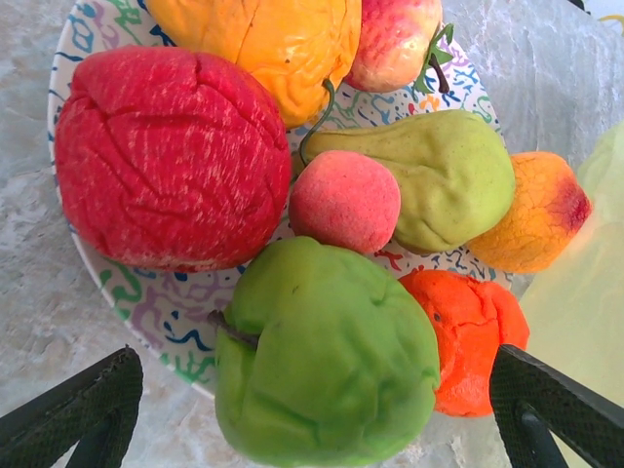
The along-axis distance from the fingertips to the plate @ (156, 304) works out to 0.037 meters.
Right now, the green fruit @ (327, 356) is 0.004 meters from the gripper tips.
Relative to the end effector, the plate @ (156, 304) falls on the left.
